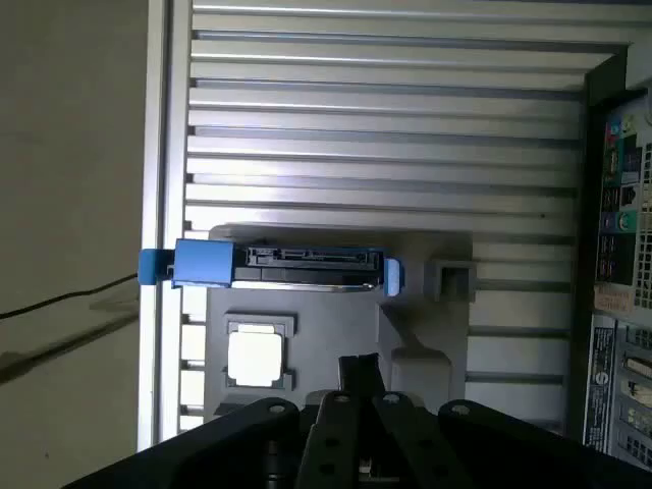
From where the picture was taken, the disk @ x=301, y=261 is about 7 in away.
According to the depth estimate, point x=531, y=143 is 13 in from the camera.
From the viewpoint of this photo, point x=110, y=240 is 45 in away.
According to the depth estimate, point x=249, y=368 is 12 in from the camera.
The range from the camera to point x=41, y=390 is 46 in.
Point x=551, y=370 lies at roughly 13 in from the camera.
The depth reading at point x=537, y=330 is 13 in.
